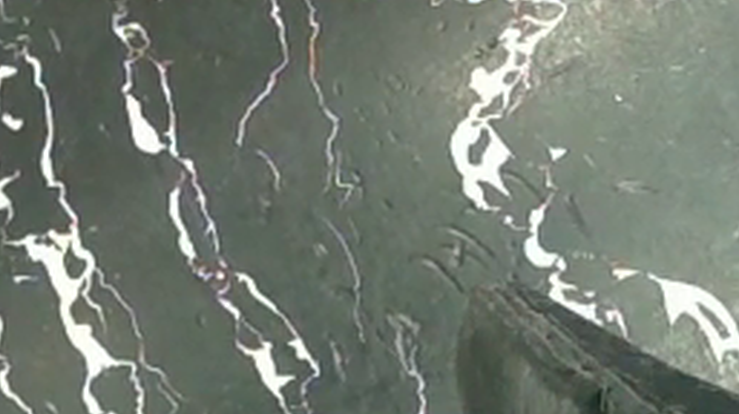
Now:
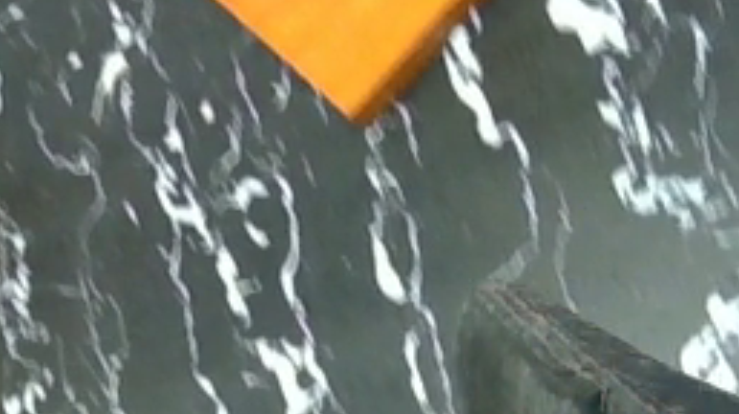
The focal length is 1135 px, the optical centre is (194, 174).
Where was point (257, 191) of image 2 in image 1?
[8, 75]
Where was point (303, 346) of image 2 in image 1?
[68, 229]
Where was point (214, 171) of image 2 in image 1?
out of view
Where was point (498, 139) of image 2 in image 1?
out of view
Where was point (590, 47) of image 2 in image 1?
out of view
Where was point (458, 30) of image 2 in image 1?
out of view
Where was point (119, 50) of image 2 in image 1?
out of view
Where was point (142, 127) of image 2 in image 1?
out of view
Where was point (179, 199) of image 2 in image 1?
out of view
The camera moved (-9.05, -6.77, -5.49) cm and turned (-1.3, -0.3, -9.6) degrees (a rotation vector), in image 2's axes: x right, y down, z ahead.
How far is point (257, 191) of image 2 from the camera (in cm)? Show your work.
Same point in image 1: (8, 75)
Lens distortion: small
Corrected for the turn = (8, 75) rotated by (1.3, 0.3, 9.6) degrees = (35, 20)
Parallax in x = 35 - 257 = -222 px
Pixels from centre = 35 - 194 = -159 px
Depth = (focal length * move right - pixels from centre * move ahead) / parallax = (1135 * (-9.05) - (-159) * (-5.49)) / (-222) = (-10271.75 - 872.91) / (-222) = -11144.66 / (-222) = 50.2 cm
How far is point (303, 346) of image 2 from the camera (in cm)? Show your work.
Same point in image 1: (68, 229)
Lens distortion: small
Corrected for the turn = (68, 229) rotated by (1.3, 0.3, 9.6) degrees = (69, 182)
Parallax in x = 69 - 303 = -234 px
Pixels from centre = 69 - 194 = -125 px
Depth = (focal length * move right - pixels from centre * move ahead) / parallax = (1135 * (-9.05) - (-125) * (-5.49)) / (-234) = (-10271.75 - 686.25) / (-234) = -10958 / (-234) = 46.8 cm
